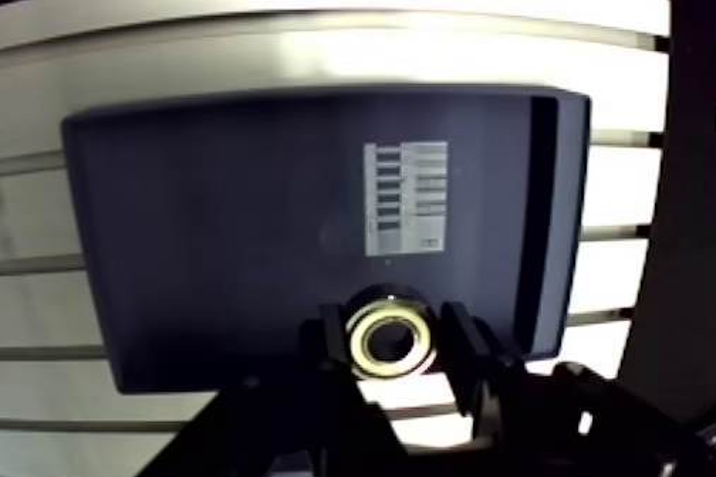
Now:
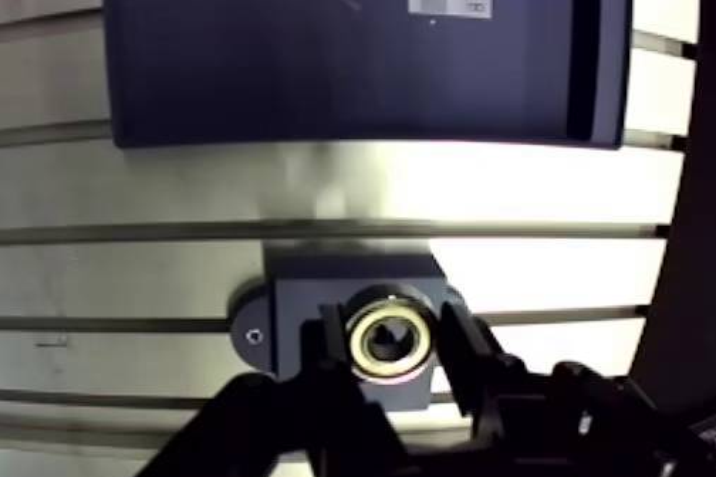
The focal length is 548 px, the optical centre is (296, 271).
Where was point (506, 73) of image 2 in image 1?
[457, 293]
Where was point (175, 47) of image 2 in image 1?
[157, 297]
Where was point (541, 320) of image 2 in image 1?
hidden
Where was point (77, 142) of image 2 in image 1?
[82, 362]
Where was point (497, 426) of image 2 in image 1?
on the gripper
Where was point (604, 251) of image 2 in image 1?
hidden
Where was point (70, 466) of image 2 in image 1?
out of view
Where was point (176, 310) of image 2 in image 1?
out of view
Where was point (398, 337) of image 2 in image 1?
moved
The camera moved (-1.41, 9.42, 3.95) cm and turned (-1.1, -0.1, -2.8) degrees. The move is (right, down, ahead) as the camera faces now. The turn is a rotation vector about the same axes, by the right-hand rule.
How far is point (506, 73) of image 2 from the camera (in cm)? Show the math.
In image 1: (457, 293)
Lens distortion: too large to triangulate
Depth ~ 21.0 cm
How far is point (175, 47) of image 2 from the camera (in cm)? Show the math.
In image 1: (157, 297)
Lens distortion: too large to triangulate
Depth ~ 20.3 cm
